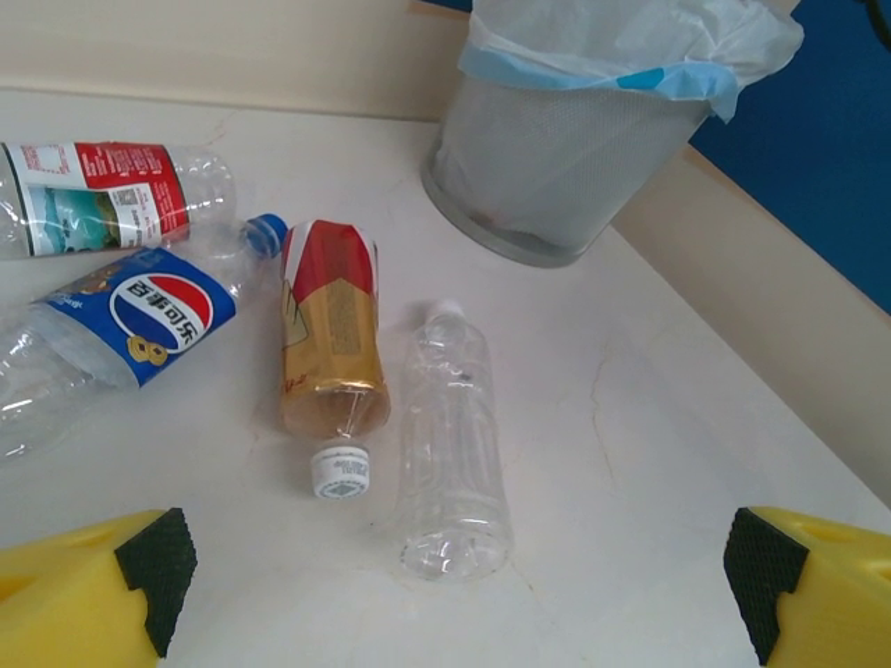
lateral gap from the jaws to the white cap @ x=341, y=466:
57 mm to the left.
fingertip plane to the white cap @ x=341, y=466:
156 mm.
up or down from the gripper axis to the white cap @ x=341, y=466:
Down.
